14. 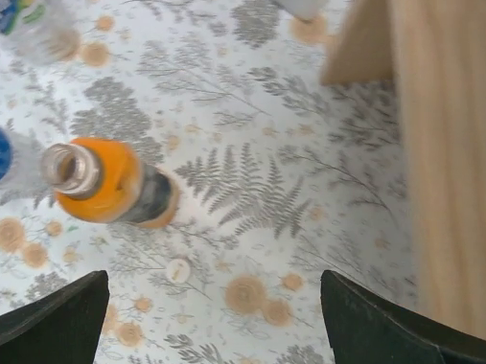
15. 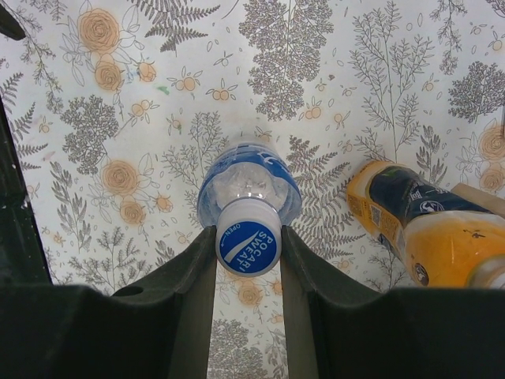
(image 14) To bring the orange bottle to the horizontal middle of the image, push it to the right.
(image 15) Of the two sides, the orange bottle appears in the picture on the right.
